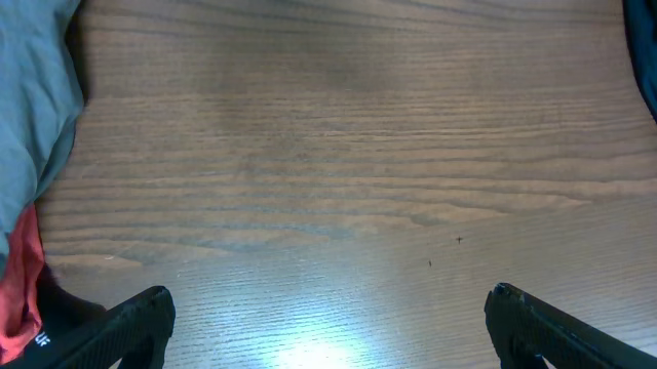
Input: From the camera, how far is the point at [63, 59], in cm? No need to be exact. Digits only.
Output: 24
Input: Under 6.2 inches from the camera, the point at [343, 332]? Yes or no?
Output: no
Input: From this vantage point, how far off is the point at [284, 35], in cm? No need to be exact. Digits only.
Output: 30
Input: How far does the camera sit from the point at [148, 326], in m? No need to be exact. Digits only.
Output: 0.08
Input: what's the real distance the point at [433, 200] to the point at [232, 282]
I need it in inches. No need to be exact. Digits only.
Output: 8
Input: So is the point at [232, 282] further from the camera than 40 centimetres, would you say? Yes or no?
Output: no
